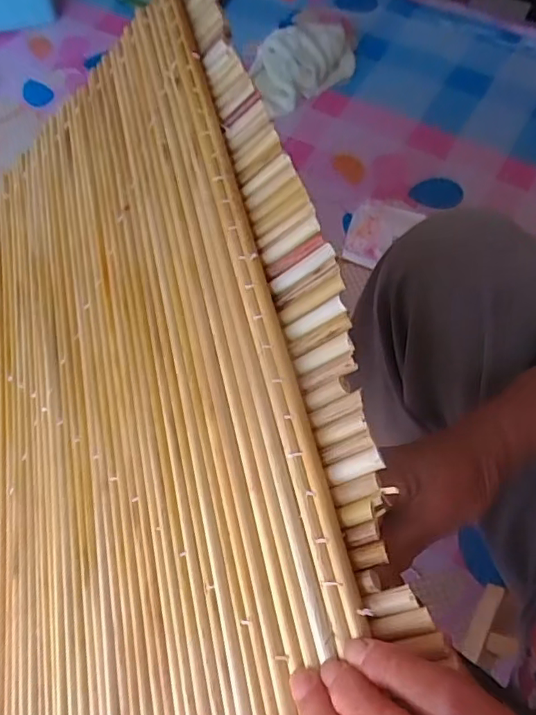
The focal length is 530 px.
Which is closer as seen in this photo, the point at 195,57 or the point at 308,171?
the point at 195,57

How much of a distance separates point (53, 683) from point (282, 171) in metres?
0.315

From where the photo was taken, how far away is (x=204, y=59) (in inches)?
14.90

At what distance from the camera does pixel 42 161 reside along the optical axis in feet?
1.518

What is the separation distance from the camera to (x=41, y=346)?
0.385 metres

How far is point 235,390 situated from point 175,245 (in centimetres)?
11.4

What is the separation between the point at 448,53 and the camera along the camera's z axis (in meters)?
1.048

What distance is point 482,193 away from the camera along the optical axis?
98.5 cm

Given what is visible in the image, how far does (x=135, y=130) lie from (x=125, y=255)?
9.6 cm

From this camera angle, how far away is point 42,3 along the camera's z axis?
3.625 ft

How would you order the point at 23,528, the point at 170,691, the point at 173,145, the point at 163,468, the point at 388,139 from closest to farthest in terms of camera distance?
the point at 170,691, the point at 163,468, the point at 23,528, the point at 173,145, the point at 388,139

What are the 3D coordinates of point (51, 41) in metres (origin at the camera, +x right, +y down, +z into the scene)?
(-0.455, -0.632, 1.153)

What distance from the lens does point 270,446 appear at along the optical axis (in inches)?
10.02

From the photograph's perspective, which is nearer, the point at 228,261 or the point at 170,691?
the point at 170,691

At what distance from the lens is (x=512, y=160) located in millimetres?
992

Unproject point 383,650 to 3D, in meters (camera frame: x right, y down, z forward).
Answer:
(0.041, 0.108, 0.187)

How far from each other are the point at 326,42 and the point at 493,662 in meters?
1.022

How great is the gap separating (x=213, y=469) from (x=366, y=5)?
1070 mm

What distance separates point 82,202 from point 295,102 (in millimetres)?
724

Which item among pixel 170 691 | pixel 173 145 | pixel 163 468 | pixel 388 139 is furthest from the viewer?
pixel 388 139

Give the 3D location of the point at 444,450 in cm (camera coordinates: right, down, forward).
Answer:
(8.7, 5.0, 27.7)

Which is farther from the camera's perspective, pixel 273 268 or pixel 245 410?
pixel 273 268

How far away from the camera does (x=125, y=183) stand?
385 millimetres
